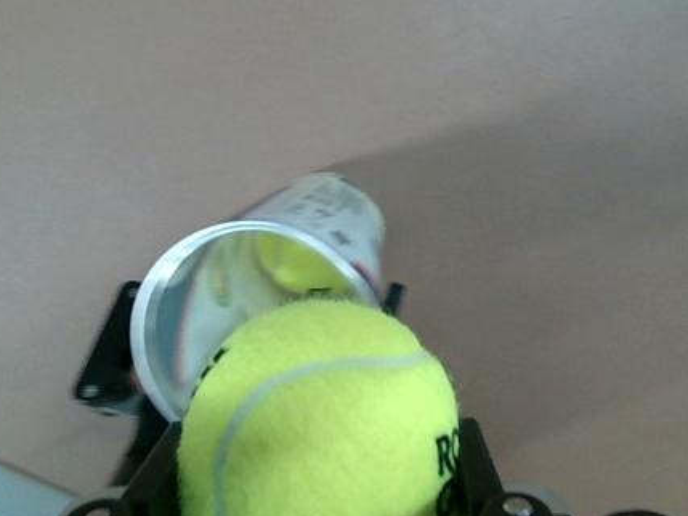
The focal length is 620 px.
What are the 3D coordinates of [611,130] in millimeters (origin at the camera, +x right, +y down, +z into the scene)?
(163, -77, 366)

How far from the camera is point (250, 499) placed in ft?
0.430

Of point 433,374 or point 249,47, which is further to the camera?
point 249,47

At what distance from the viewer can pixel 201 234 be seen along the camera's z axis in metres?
0.192

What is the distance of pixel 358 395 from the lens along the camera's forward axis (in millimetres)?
137

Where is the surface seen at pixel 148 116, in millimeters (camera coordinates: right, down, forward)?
(-122, -89, 386)

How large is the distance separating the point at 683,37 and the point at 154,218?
0.342m

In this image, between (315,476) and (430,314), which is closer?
(315,476)

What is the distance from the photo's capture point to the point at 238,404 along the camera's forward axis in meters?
0.138

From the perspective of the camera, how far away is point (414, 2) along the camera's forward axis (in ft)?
1.180

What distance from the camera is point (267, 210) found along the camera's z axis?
0.218 m

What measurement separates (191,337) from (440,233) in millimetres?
200

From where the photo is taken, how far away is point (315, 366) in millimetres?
140

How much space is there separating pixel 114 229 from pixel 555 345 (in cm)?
29.3

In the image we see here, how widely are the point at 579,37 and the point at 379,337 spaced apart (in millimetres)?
288

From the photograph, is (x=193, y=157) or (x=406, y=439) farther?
(x=193, y=157)

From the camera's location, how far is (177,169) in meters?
0.391
